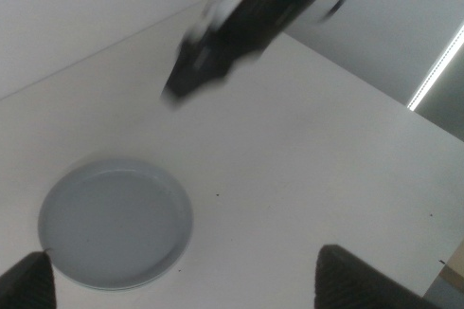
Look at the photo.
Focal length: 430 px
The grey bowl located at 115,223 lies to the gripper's left.
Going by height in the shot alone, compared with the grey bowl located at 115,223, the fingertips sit lower.
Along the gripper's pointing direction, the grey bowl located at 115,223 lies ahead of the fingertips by 38 centimetres.
